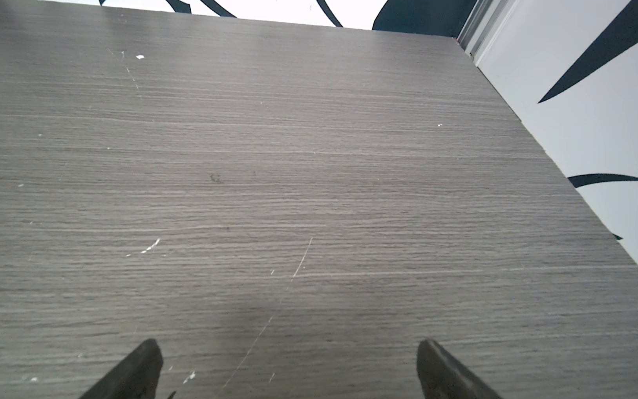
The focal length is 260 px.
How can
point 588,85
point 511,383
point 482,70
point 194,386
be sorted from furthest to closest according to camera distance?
point 482,70 → point 588,85 → point 511,383 → point 194,386

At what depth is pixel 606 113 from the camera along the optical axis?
29.7 centimetres

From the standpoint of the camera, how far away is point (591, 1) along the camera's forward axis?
1.034 ft

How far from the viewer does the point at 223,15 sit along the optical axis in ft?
1.216

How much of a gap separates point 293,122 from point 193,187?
0.348 ft

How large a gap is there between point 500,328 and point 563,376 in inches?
1.31

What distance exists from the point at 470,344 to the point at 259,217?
0.466 ft

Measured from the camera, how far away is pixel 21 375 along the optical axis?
0.352 feet

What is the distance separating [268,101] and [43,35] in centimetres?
26.4

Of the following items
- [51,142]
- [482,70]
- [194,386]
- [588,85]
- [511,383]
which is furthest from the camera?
[482,70]

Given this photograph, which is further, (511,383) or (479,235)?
(479,235)

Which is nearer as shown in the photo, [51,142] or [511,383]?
[511,383]

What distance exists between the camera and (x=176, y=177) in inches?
7.22

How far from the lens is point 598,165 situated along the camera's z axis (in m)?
0.290

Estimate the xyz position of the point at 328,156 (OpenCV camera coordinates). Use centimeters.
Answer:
(0.6, -3.4, 22.4)

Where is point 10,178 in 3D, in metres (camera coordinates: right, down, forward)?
(-0.210, -0.013, 0.159)

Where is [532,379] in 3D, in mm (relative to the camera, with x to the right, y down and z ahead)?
(113, 89, 152)

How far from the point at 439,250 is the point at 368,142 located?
104 mm

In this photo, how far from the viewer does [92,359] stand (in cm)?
11.6

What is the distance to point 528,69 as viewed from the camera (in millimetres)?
367

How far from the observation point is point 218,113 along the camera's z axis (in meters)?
0.232

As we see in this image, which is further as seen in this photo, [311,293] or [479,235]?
[479,235]

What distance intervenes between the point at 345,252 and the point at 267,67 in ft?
0.721
